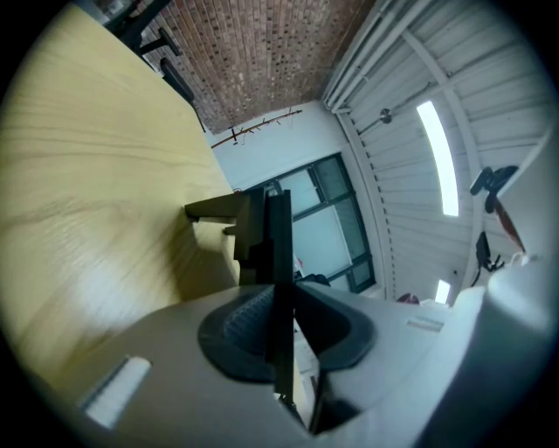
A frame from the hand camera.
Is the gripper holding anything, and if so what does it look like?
There's a dark, narrow upright object between the gripper's black fingertips, but I can't tell for sure whether it's gripped.
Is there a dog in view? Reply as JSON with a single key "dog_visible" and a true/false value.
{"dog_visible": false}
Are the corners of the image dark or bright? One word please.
Dark
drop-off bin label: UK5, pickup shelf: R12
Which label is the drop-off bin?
The drop-off bin is labelled UK5.
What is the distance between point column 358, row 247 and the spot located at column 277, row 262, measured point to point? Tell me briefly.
About 3.37 m apart.
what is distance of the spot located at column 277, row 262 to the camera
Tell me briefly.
I'd estimate 0.10 m.
